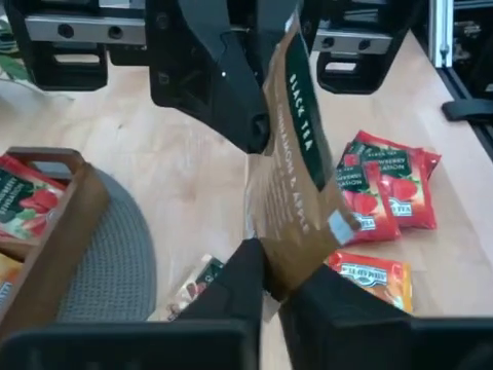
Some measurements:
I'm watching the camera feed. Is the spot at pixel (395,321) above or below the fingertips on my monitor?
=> below
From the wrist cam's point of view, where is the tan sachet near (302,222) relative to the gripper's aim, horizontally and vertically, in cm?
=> 0.4 centimetres right, then 2.5 centimetres up
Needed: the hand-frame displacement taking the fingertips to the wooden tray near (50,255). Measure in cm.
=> 14.7 centimetres left, then 7.6 centimetres down, then 11.8 centimetres forward
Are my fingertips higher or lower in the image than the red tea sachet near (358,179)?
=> lower
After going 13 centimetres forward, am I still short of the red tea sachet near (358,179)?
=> yep
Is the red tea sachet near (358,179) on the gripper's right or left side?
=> right
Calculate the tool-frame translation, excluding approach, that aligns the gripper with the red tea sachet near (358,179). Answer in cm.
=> 9.9 centimetres right, then 3.6 centimetres down
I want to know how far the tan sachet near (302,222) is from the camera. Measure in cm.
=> 6.9 centimetres
